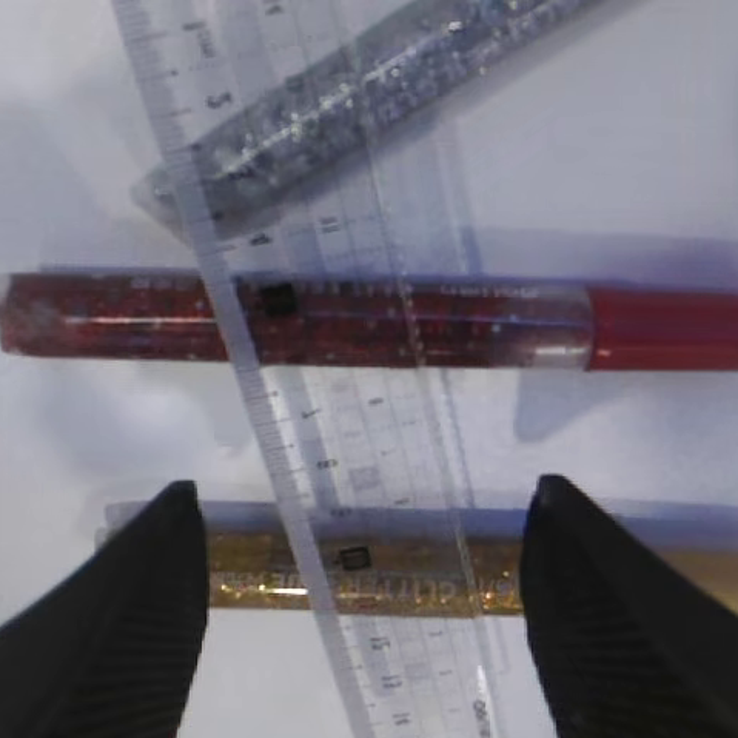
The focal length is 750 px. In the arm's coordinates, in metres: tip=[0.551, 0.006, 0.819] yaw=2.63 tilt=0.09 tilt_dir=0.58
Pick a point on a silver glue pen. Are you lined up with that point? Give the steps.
Silver glue pen: pixel (379, 87)
Spot straight below the gripper: (363, 432)
Error right in the picture ≈ 0.002 m
Error up in the picture ≈ 0.060 m
Picture right, in the arm's axes = (cos(yaw), sin(yaw)) = (cos(2.63), sin(2.63)) = (-0.872, 0.490)
Picture up, in the arm's axes = (-sin(yaw), cos(yaw)) = (-0.490, -0.872)
Move = error right × picture right + error up × picture up = 0.002 × (-0.872, 0.490) + 0.060 × (-0.490, -0.872) = (-0.031, -0.051) m
Goal = tip + move = (0.551, 0.006) + (-0.031, -0.051) = (0.520, -0.045) m
Length of the move = √((-0.031)² + (-0.051)²) = 0.060 m
Lined up (within 0.02 m)? 0.060 ≥ 0.02, so no
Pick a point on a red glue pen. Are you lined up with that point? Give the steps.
Red glue pen: pixel (379, 321)
Spot straight below the gripper: (363, 432)
Error right in the picture ≈ 0.002 m
Error up in the picture ≈ 0.024 m
Picture right, in the arm's axes = (cos(yaw), sin(yaw)) = (cos(2.63), sin(2.63)) = (-0.872, 0.490)
Picture up, in the arm's axes = (-sin(yaw), cos(yaw)) = (-0.490, -0.872)
Move = error right × picture right + error up × picture up = 0.002 × (-0.872, 0.490) + 0.024 × (-0.490, -0.872) = (-0.014, -0.020) m
Goal = tip + move = (0.551, 0.006) + (-0.014, -0.020) = (0.537, -0.014) m
Length of the move = √((-0.014)² + (-0.020)²) = 0.024 m
Lined up (within 0.02 m)? 0.024 ≥ 0.02, so no
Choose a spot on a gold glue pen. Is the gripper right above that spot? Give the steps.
Gold glue pen: pixel (487, 580)
Spot straight below the gripper: (363, 432)
Error right in the picture ≈ 0.023 m
Error up in the picture ≈ -0.028 m
Picture right, in the arm's axes = (cos(yaw), sin(yaw)) = (cos(2.63), sin(2.63)) = (-0.872, 0.490)
Picture up, in the arm's axes = (-sin(yaw), cos(yaw)) = (-0.490, -0.872)
Move = error right × picture right + error up × picture up = 0.023 × (-0.872, 0.490) + (-0.028) × (-0.490, -0.872) = (-0.006, 0.036) m
Goal = tip + move = (0.551, 0.006) + (-0.006, 0.036) = (0.545, 0.042) m
Length of the move = √((-0.006)² + 0.036²) = 0.036 m
Lined up (within 0.02 m)? 0.036 ≥ 0.02, so no
